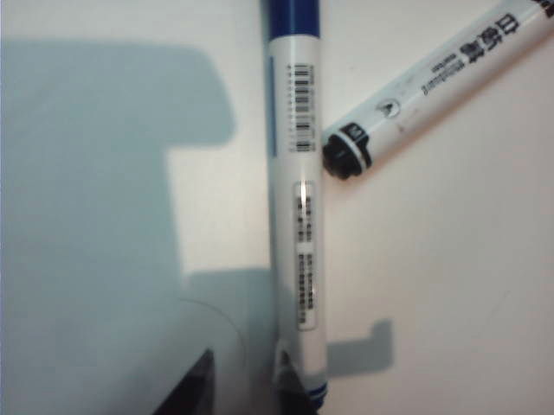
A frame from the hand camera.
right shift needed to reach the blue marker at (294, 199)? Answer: Yes.
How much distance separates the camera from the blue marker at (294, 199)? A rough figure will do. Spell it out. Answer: Five inches.
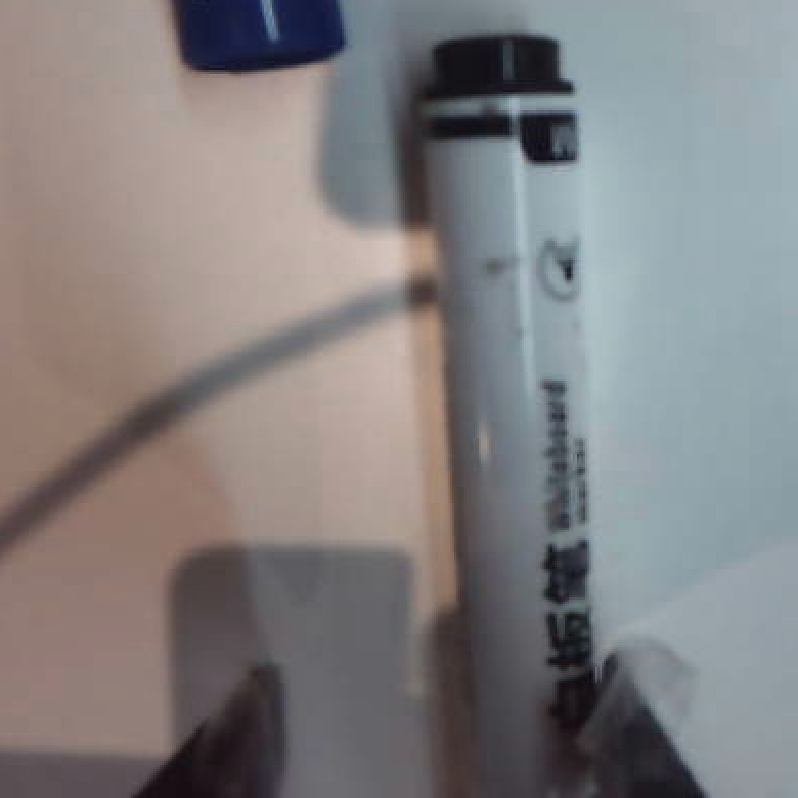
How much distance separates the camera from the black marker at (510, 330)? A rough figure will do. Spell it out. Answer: Four inches.
